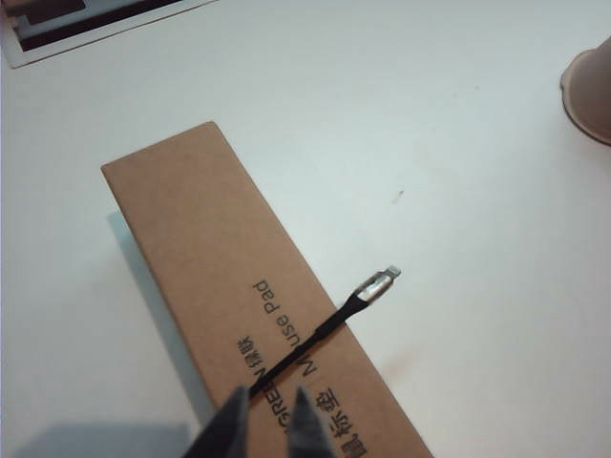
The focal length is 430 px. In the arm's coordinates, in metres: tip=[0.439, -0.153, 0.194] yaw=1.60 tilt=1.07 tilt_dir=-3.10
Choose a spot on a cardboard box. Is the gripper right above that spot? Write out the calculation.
Cardboard box: pixel (250, 306)
Spot straight below the gripper: (291, 447)
Offset right in the picture ~ -0.020 m
Offset up in the picture ~ 0.056 m
Picture right, in the arm's axes = (cos(yaw), sin(yaw)) = (cos(1.60), sin(1.60)) = (-0.029, 1.000)
Picture up, in the arm's axes = (-sin(yaw), cos(yaw)) = (-1.000, -0.029)
Move = offset right * picture right + offset up * picture up = -0.020 * (-0.029, 1.000) + 0.056 * (-1.000, -0.029) = (-0.055, -0.022) m
Target = tip + move = (0.439, -0.153) + (-0.055, -0.022) = (0.384, -0.175) m
Distance to move = sqrt((-0.055)**2 + (-0.022)**2) = 0.059 m
Lined up (within 0.02 m)? 0.059 >= 0.02, so no
